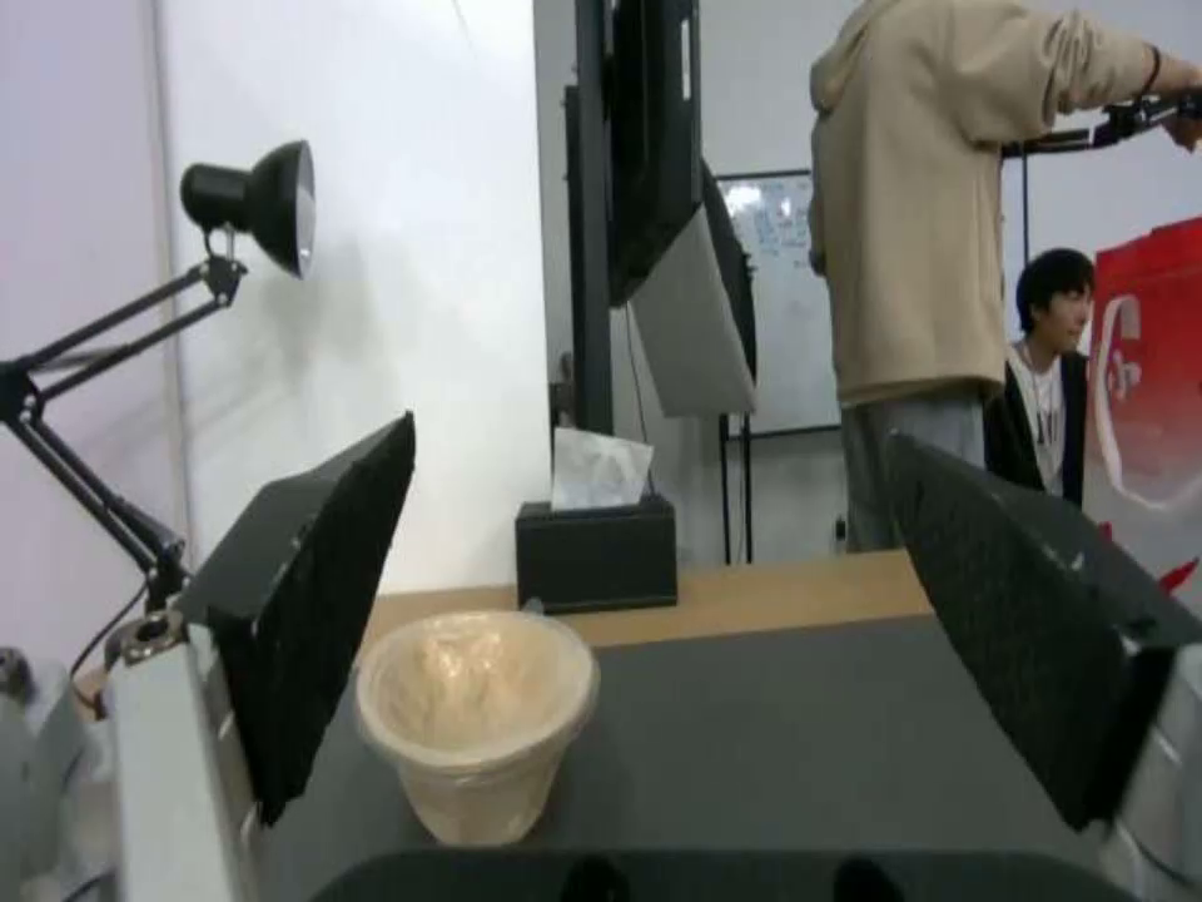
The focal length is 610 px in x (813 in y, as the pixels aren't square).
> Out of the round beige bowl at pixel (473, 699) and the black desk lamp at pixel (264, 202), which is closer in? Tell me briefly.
The round beige bowl is nearer.
